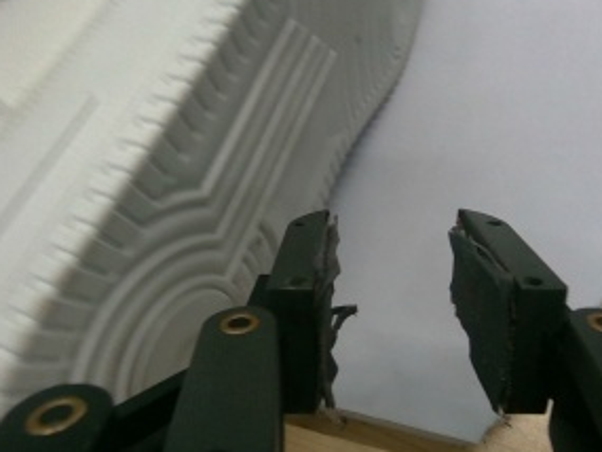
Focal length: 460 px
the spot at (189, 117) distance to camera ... 9.2 cm
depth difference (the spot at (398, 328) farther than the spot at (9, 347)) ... 6.9 cm
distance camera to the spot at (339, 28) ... 13.6 cm
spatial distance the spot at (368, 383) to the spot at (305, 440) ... 3.4 cm
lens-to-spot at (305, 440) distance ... 15.4 cm
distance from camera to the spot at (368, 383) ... 13.8 cm
